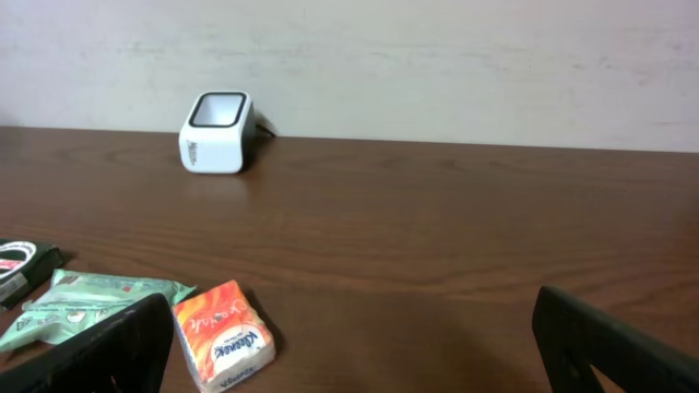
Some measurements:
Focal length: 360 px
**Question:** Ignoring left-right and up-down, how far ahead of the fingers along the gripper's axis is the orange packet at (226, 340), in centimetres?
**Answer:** 10.3cm

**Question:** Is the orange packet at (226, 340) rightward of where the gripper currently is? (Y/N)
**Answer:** N

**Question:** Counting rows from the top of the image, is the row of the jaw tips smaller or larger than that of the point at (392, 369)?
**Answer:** smaller

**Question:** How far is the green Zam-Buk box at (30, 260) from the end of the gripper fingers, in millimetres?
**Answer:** 360mm

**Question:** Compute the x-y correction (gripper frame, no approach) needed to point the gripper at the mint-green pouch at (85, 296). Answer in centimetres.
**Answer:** 20.5cm left, 11.5cm down

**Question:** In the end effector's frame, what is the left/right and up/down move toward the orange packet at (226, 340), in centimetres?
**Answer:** 8.1cm left, 11.7cm down

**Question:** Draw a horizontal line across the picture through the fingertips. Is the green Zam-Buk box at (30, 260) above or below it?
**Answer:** above

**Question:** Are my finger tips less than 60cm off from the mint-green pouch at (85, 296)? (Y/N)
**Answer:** Y

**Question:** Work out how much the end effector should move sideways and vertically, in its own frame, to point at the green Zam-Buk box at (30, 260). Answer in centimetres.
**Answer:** 28.5cm left, 11.3cm down

